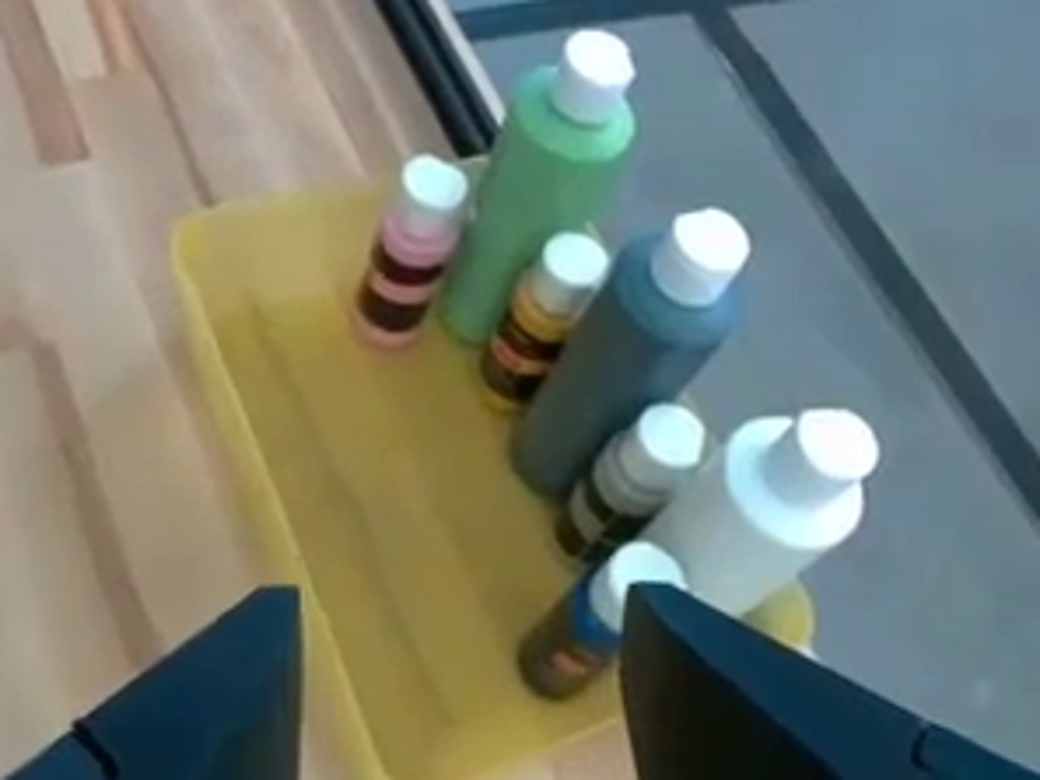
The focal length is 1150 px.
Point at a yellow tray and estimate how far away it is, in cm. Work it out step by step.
Pixel: (313, 494)
Edge pixels: (264, 198), (508, 767)
Size in pixels = √((508 - 264)² + (767 - 198)²) = 619 px
Actual size ≈ 25.5 cm
Distance = focal length × actual size / size in pixels = 1150 × 25.5 / 619 = 47.4 cm
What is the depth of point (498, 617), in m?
0.48
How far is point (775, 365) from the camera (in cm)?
167.7
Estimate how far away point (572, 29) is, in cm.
193.9
